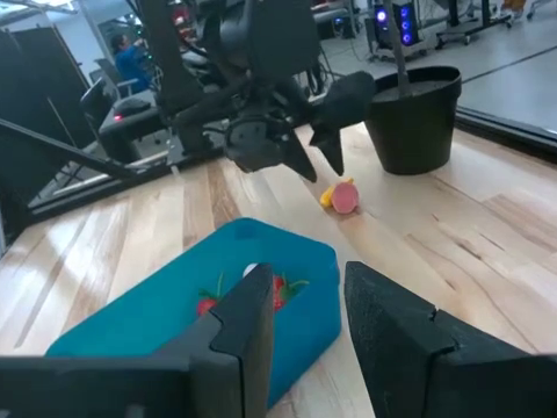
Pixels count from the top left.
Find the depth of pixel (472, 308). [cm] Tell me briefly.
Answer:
Roughly 26.9 cm from the viewpoint.
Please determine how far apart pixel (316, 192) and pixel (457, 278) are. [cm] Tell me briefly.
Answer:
Roughly 22.5 cm.
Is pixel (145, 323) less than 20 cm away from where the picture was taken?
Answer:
nope
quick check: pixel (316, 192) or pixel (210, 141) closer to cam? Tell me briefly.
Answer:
Going with pixel (316, 192).
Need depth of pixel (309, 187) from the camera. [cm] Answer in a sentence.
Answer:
The camera is 50.7 cm from pixel (309, 187).
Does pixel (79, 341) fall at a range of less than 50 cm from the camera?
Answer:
yep
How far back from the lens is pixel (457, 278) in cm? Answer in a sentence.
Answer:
It's about 29.8 cm away.
